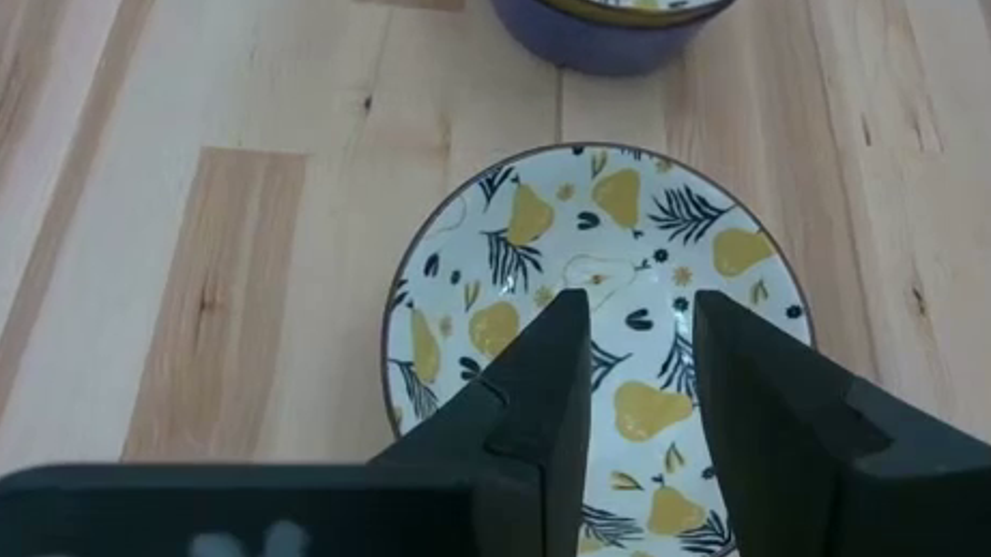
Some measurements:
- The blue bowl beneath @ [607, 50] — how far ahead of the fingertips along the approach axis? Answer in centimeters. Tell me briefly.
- Something like 18.2 centimetres.
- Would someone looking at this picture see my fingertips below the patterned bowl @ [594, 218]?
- Yes.
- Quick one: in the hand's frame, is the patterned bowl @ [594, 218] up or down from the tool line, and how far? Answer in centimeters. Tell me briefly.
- You'd move 3.4 centimetres down.
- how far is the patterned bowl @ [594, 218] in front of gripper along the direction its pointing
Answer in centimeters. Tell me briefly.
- Estimated 12.0 centimetres.
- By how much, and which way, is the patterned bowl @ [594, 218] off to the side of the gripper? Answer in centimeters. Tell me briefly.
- About 0.4 centimetres left.
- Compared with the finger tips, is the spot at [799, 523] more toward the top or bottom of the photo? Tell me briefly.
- The spot at [799, 523] is nearer the bottom of the photo than the finger tips.
